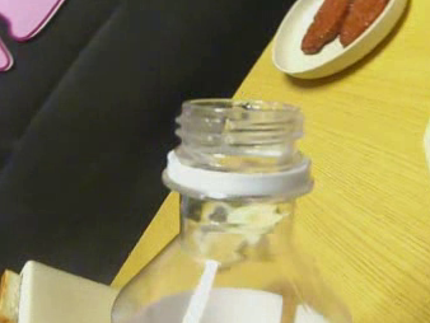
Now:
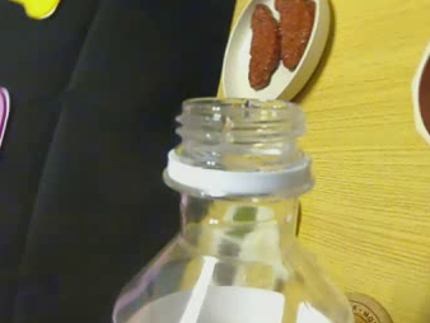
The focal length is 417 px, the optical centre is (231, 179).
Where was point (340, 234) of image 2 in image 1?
[312, 217]
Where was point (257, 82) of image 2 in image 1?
[309, 46]
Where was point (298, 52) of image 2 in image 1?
[357, 32]
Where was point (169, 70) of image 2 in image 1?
[232, 6]
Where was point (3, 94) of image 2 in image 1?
out of view
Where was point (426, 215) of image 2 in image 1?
[399, 231]
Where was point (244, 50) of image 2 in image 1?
[310, 13]
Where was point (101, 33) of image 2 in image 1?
out of view
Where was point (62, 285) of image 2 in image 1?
[44, 177]
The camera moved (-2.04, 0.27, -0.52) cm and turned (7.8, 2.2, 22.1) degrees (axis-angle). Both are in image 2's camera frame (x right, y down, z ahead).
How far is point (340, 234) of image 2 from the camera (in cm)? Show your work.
In image 1: (312, 217)
Lens distortion: too large to triangulate
Depth ≈ 36.0 cm
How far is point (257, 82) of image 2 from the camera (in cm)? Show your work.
In image 1: (309, 46)
Lens distortion: too large to triangulate
Depth ≈ 51.0 cm
